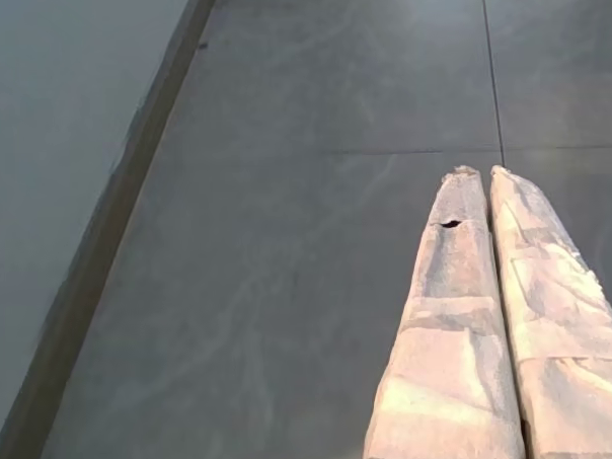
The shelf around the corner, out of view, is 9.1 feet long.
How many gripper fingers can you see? Two
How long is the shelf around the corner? 9.1 feet
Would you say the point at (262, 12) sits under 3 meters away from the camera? yes
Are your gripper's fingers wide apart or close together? Close together
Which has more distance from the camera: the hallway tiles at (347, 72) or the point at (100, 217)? the hallway tiles at (347, 72)
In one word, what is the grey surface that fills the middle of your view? Floor
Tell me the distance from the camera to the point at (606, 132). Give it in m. about 1.087 meters
